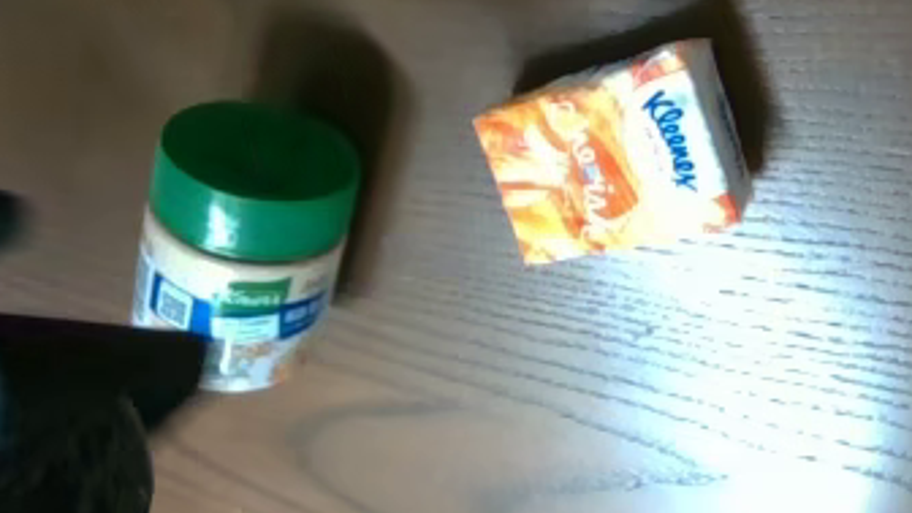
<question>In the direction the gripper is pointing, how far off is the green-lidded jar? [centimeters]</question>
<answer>17.7 centimeters</answer>
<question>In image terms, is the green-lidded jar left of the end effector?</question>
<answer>Yes</answer>
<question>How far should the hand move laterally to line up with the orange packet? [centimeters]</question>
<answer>Right 0.7 centimeters</answer>
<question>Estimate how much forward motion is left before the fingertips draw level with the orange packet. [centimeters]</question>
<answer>15.7 centimeters</answer>
